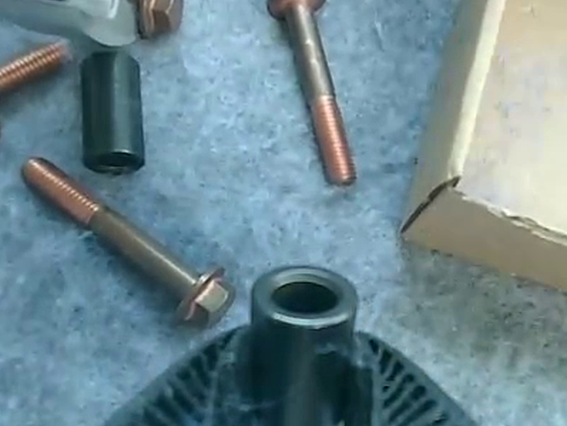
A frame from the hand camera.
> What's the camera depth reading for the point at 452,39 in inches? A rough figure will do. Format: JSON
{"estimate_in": 9}
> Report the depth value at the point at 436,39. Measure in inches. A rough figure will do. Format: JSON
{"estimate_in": 9}
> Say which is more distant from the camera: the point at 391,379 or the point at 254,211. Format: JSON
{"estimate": "point at 254,211"}
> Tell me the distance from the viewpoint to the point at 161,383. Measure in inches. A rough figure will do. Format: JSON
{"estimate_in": 4}
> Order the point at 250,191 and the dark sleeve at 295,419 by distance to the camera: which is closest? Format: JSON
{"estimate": "dark sleeve at 295,419"}
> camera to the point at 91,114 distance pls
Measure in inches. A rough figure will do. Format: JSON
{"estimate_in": 8}
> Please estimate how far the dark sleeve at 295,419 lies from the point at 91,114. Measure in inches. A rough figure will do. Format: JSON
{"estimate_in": 5}
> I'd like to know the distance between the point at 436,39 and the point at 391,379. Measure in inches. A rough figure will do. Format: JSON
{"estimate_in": 6}
